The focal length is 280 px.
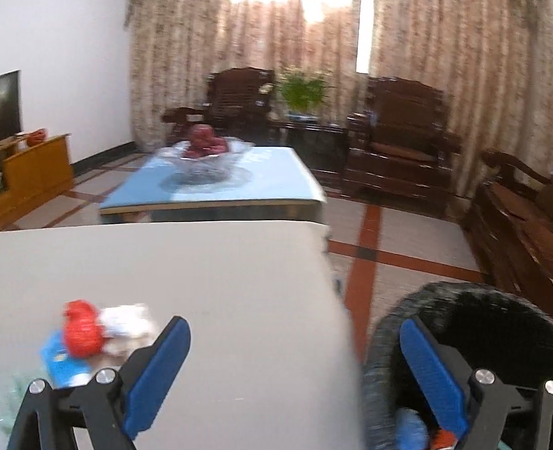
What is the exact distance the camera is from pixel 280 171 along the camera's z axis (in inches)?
32.50

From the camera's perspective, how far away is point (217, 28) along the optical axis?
2527 mm

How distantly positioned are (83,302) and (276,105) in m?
2.738

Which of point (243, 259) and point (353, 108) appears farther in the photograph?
point (353, 108)

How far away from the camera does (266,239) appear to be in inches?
18.36

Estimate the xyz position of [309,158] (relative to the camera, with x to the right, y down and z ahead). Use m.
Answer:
(0.279, -0.585, 2.382)

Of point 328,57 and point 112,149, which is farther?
point 112,149

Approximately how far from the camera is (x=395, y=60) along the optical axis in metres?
2.105

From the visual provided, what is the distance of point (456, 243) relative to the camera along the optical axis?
145.9 cm

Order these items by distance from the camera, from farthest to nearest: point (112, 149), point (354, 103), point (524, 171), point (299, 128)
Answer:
point (112, 149)
point (354, 103)
point (299, 128)
point (524, 171)

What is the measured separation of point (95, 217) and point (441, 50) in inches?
127.74

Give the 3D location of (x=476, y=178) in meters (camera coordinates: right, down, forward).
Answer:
(1.948, -0.501, 2.190)

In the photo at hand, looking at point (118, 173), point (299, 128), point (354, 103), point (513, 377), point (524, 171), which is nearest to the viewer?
point (513, 377)

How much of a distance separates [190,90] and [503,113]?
3.427m

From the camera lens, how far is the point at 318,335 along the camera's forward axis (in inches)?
11.27

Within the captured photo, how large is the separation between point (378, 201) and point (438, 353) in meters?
2.026

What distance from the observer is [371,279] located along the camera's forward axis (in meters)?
1.161

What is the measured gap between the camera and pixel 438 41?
1850 millimetres

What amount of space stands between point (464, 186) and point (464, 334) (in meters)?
2.588

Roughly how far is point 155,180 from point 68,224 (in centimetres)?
148.8

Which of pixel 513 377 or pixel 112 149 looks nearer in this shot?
pixel 513 377

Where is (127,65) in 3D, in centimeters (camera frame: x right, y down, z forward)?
(-214.8, -229.2, 305.1)

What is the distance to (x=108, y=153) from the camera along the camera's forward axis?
10.502 ft
